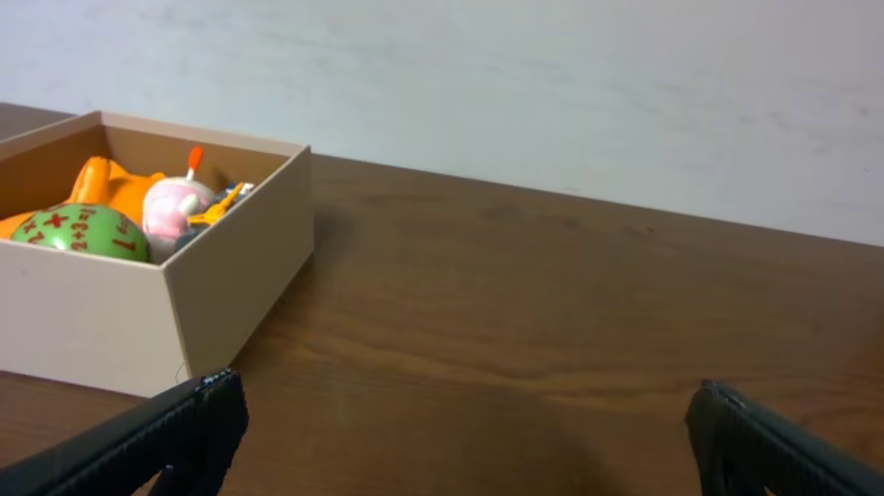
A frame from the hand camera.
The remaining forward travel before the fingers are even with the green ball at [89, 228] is 171mm.
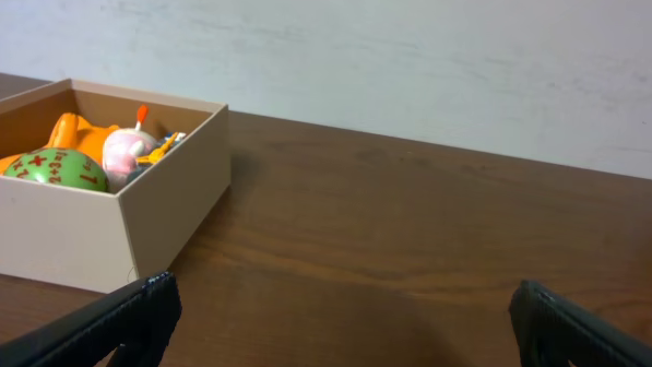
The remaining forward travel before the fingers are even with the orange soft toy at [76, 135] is 266mm.
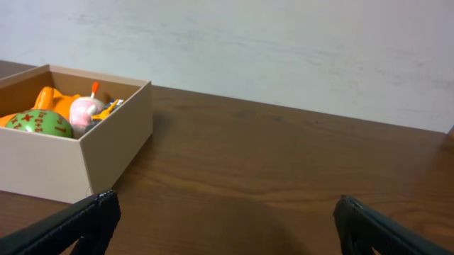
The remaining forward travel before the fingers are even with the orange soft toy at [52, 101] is 268mm.
